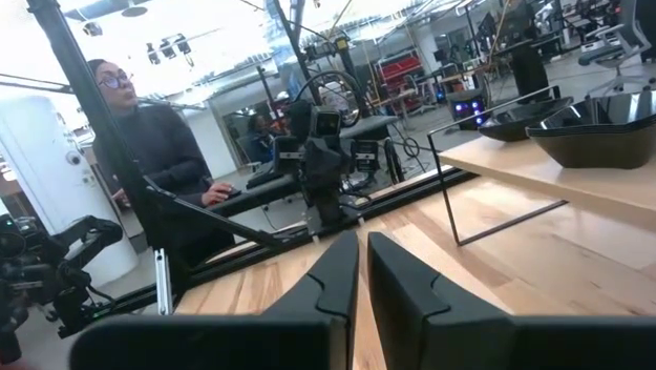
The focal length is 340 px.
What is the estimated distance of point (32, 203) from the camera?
2421 mm

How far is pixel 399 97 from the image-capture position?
3.78 m

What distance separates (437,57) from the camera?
3.76m

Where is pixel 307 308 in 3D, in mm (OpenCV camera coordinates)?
(-4, 22, 61)

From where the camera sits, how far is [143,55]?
357.6 cm

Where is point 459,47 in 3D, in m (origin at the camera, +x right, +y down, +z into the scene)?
(1.453, -1.516, 3.771)

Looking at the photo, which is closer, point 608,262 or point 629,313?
point 629,313

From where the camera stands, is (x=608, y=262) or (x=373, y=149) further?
(x=373, y=149)

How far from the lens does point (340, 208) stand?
75.2cm

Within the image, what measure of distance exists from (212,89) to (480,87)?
9.159 feet

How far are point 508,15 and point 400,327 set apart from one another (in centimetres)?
398.5

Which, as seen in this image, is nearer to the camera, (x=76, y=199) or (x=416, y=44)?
(x=76, y=199)

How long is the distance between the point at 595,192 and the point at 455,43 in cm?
402.4

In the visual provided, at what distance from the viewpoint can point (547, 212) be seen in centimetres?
52.0

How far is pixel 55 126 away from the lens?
2548 mm

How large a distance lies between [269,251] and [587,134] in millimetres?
594

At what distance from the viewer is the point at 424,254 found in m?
0.52

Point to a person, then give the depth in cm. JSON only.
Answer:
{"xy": [151, 143], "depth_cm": 115.6}
